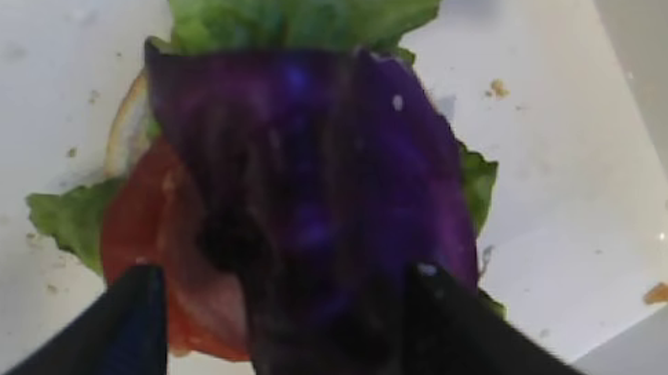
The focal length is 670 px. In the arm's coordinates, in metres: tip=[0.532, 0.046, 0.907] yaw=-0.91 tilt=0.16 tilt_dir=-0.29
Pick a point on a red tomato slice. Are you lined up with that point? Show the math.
Red tomato slice: pixel (149, 226)
Going straight down, the gripper lands at: (286, 313)
Error right in the image ≈ -0.025 m
Error up in the image ≈ 0.005 m
Image right, in the arm's axes = (cos(yaw), sin(yaw)) = (cos(-0.91), sin(-0.91)) = (0.614, -0.790)
Image up, in the arm's axes = (-sin(yaw), cos(yaw)) = (0.790, 0.614)
Move = error right * image right + error up * image up = -0.025 * (0.614, -0.790) + 0.005 * (0.790, 0.614) = (-0.011, 0.023) m
New position = tip + move = (0.532, 0.046) + (-0.011, 0.023) = (0.521, 0.069) m
Length of the move = sqrt((-0.011)^2 + 0.023^2) = 0.025 m
Lined up (within 0.02 m)? 0.025 >= 0.02, so no
